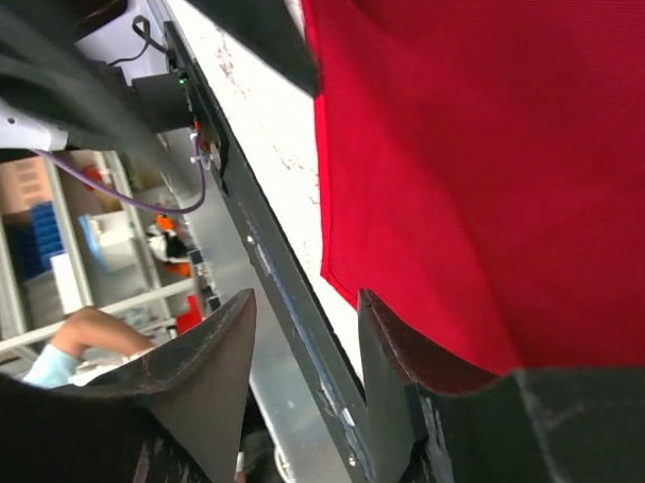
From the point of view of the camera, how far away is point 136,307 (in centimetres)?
208.8

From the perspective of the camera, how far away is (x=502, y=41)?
11.7 cm

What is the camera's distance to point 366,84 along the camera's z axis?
0.183m

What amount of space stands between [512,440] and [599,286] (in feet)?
0.337

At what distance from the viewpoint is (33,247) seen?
2250mm

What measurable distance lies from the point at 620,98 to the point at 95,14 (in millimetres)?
162

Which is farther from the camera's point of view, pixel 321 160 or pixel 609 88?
pixel 321 160

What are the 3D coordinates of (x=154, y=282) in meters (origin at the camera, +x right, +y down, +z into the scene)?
(-0.854, 0.211, 2.116)

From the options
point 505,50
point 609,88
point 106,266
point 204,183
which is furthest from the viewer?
point 106,266

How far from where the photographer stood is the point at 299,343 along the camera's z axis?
1.362 ft

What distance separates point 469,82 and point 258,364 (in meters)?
0.621

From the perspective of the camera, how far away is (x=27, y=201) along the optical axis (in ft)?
7.452

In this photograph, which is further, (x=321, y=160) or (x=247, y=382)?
(x=321, y=160)

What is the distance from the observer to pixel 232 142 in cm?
42.4

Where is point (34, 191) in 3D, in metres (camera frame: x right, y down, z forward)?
(-1.602, -0.278, 2.298)

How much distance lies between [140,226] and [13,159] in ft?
2.842

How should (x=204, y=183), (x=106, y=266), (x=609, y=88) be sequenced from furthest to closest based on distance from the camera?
1. (x=106, y=266)
2. (x=204, y=183)
3. (x=609, y=88)

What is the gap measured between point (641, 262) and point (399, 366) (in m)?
0.072

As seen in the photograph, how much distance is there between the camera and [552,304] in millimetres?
131

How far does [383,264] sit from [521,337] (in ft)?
0.281

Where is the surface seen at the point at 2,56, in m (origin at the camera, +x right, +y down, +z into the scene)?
(-0.084, -0.049, 0.109)

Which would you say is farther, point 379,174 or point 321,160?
point 321,160

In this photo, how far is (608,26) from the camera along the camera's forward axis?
0.093m
